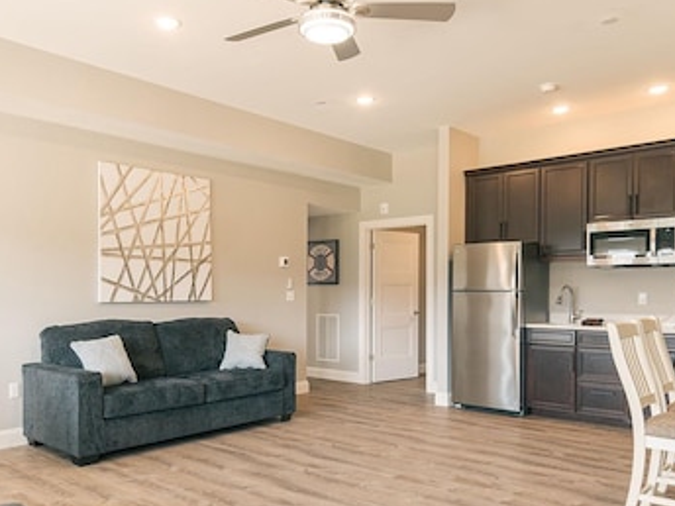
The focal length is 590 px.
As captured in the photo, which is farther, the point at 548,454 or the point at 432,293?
the point at 432,293

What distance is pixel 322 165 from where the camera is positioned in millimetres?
6445

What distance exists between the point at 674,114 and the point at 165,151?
4.64m

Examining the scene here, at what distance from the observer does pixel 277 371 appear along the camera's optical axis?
203 inches

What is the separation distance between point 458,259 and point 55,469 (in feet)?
13.3

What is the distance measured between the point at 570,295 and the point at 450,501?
3499 mm

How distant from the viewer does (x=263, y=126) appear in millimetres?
5750

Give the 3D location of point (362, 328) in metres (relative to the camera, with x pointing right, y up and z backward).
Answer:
(0.29, -0.97, -7.50)

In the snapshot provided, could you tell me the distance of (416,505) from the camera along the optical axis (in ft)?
10.4

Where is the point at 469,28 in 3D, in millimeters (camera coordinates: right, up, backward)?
(821, 1408, -3950)

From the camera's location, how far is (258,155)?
19.1 feet

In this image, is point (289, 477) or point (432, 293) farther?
point (432, 293)

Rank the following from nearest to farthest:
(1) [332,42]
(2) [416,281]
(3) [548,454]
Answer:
1. (1) [332,42]
2. (3) [548,454]
3. (2) [416,281]

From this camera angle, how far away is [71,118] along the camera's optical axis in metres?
4.51

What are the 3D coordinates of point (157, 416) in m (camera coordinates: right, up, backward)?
(-1.33, -1.21, -4.22)

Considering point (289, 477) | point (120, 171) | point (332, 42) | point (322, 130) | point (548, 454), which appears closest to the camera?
point (332, 42)

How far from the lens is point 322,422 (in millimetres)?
5219

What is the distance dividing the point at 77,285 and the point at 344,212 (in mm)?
3780

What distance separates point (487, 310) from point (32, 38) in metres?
4.44

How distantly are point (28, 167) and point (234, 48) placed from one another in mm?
1882

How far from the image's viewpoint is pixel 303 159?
618cm

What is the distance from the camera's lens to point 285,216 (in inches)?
262

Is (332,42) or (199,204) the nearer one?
(332,42)
